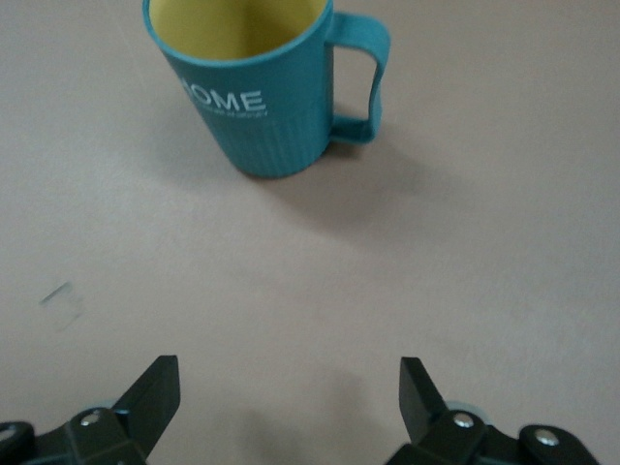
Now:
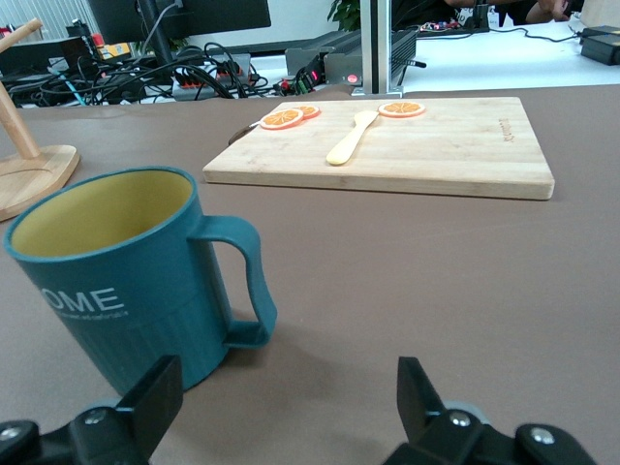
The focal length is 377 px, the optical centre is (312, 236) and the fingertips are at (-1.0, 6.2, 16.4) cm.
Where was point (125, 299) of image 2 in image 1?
[267, 102]
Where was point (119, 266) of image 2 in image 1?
[269, 74]
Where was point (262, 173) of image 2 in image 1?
out of view
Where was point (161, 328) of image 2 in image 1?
[289, 127]
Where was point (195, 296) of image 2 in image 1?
[319, 98]
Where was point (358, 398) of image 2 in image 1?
[443, 197]
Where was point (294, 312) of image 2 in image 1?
[392, 108]
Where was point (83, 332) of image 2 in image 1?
[223, 124]
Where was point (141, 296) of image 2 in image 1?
[281, 100]
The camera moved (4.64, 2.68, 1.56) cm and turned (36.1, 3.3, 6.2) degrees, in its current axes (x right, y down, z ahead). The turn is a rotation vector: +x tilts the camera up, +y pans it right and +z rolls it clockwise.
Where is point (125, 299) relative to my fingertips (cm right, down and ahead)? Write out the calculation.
Same point in image 1: (267, 102)
Lens distortion: small
Corrected for the turn = (267, 102) rotated by (-36.1, -3.3, -6.2) degrees = (244, 354)
Parallax in x = 244 - 125 = 119 px
Pixels from centre = 244 - 312 = -68 px
Depth = (focal length * move right - pixels from centre * move ahead) / parallax = (377 * 4.64 - (-68) * 1.56) / 119 = (1749.28 - (-106.08)) / 119 = 1855.36 / 119 = 15.6 cm
Right of the camera = (x - centre x) * depth / focal length = (125 - 312) * 15.6 / 377 = -7.7 cm
Down from the camera = (y - centre y) * depth / focal length = (299 - 236) * 15.6 / 377 = 2.6 cm
From the fingertips = (right, down, depth) - fingertips = (-7.7, 2.6, 15.6) - (-1.0, 6.2, 16.4) = (-6.7, -3.6, -0.8) cm
Between the fingers? no
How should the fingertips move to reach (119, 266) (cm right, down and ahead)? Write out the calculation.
Same point in image 1: (269, 74)
Lens distortion: small
Corrected for the turn = (269, 74) rotated by (-36.1, -3.3, -6.2) degrees = (245, 328)
Parallax in x = 245 - 119 = 126 px
Pixels from centre = 245 - 312 = -67 px
Depth = (focal length * move right - pixels from centre * move ahead) / parallax = (377 * 4.64 - (-67) * 1.56) / 126 = (1749.28 - (-104.52)) / 126 = 1853.8 / 126 = 14.7 cm
Right of the camera = (x - centre x) * depth / focal length = (119 - 312) * 14.7 / 377 = -7.5 cm
Down from the camera = (y - centre y) * depth / focal length = (266 - 236) * 14.7 / 377 = 1.2 cm
From the fingertips = (right, down, depth) - fingertips = (-7.5, 1.2, 14.7) - (-1.0, 6.2, 16.4) = (-6.5, -5.0, -1.7) cm
Between the fingers? no
